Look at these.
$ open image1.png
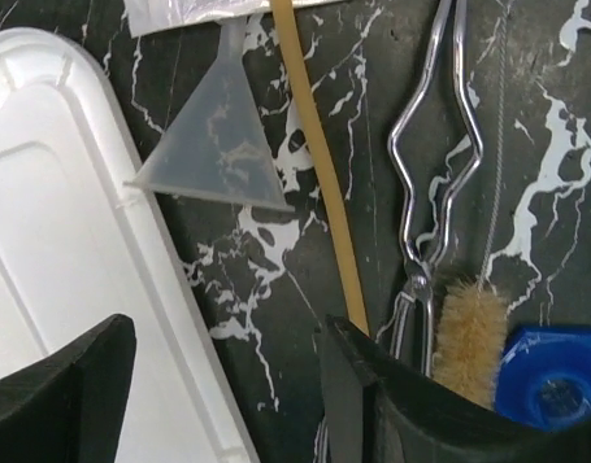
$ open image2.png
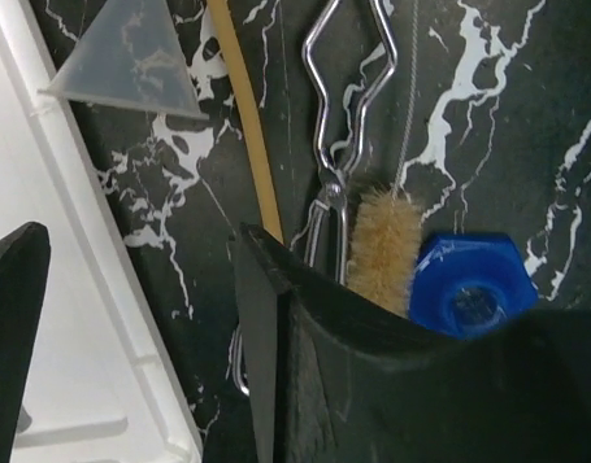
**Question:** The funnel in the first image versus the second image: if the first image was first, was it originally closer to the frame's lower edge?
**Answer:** Yes.

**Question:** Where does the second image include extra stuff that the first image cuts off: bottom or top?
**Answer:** Bottom.

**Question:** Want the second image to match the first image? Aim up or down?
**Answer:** Up.

